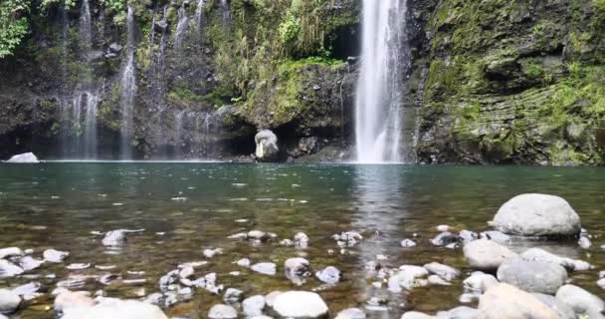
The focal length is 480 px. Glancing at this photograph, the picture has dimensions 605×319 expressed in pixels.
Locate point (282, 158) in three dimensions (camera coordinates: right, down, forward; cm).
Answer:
(-130, -10, 3062)

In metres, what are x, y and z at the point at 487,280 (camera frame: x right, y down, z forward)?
(1.46, 0.96, 3.80)

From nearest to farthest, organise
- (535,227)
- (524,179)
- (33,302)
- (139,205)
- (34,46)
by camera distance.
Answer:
(33,302), (535,227), (139,205), (524,179), (34,46)

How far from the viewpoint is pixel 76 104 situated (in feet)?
109

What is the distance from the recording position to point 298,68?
30031mm

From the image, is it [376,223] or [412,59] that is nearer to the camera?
[376,223]

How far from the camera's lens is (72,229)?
6.34 metres

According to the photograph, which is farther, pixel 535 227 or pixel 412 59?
pixel 412 59

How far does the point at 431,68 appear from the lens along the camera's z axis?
26734 mm

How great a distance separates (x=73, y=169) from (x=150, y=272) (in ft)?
59.6

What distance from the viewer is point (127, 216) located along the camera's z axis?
744 centimetres

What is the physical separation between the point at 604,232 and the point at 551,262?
8.18ft

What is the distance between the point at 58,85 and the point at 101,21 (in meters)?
5.54

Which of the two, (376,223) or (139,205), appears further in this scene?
(139,205)

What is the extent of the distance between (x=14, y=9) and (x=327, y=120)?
22.1 meters

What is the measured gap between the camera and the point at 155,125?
109 ft

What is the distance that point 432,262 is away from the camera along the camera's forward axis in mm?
4574

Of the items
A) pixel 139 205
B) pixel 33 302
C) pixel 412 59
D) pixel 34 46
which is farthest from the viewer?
pixel 34 46

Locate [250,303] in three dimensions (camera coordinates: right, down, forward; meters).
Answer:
(-0.38, 1.05, 3.50)

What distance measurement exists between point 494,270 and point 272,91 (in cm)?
2708

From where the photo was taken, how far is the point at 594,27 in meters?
22.2

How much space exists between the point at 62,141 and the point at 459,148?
26.3m

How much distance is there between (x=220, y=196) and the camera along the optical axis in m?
10.3
